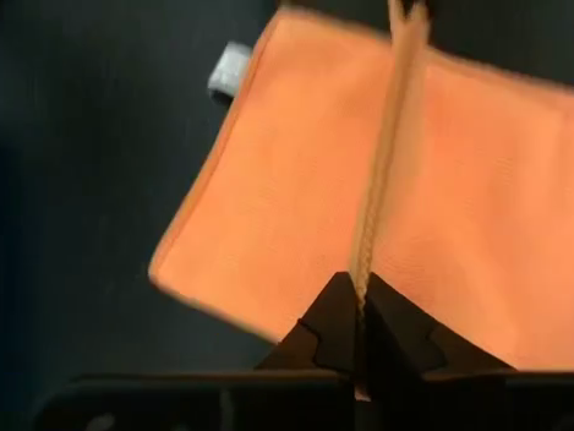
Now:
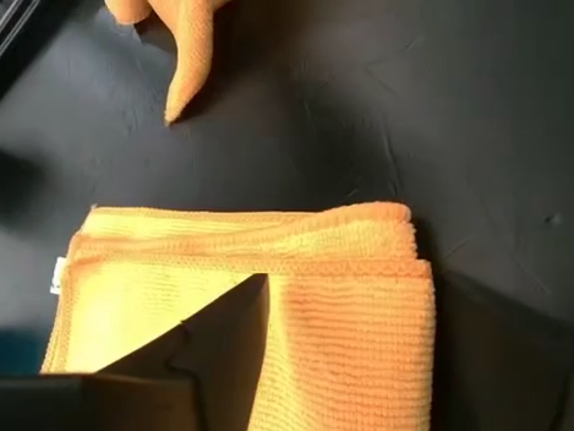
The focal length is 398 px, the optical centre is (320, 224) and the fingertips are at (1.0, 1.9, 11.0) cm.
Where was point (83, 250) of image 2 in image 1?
[276, 52]
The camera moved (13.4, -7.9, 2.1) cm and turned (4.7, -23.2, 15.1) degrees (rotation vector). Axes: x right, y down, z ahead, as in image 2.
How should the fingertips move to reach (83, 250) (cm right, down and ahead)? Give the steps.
Same point in image 1: (276, 52)
Lens distortion: small
With the camera's turn undone = (276, 52) rotated by (-4.7, 23.2, -15.1) degrees = (398, 83)
Parallax in x = 398 - 83 = 315 px
Pixels from centre = 398 - 320 = 78 px
Depth = (focal length × move right - pixels from centre × move ahead) / parallax = (398 × 13.4 - 78 × 2.1) / 315 = (5333.2 - 163.8) / 315 = 5169.4 / 315 = 16.4 cm
Right of the camera = (x - centre x) × depth / focal length = (83 - 320) × 16.4 / 398 = -9.8 cm
Down from the camera = (y - centre y) × depth / focal length = (250 - 224) × 16.4 / 398 = 1.1 cm
Offset = (right, down, depth) - fingertips = (-9.8, 1.1, 16.4) - (1.0, 1.9, 11.0) = (-10.8, -0.8, 5.4) cm
Is that point where the fingertips would close? no
